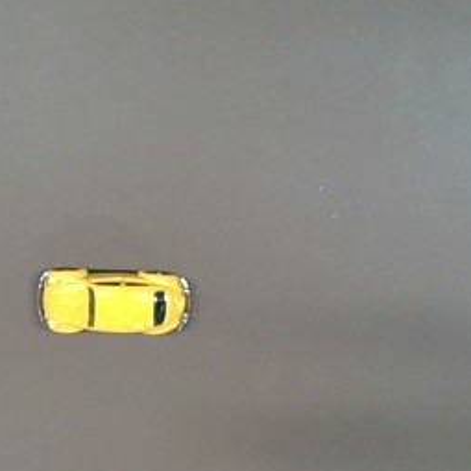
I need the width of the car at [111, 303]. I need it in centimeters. The real width of the car at [111, 303] is roughly 4.5 centimeters.
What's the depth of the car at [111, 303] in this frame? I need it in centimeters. The depth of the car at [111, 303] is 51.0 centimeters.
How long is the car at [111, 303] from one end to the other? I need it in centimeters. Judging from the image, the car at [111, 303] is about 11.0 centimeters long.
